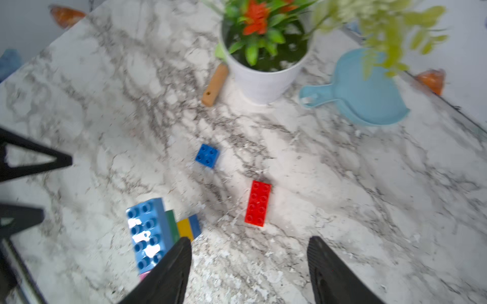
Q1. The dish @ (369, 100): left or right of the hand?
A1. Right, as far as I can tell.

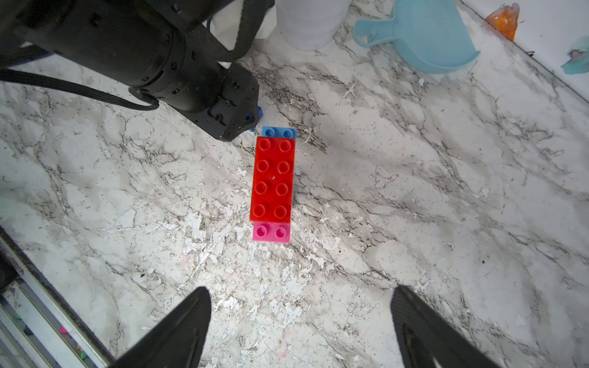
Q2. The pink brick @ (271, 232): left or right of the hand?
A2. Left, as far as I can tell.

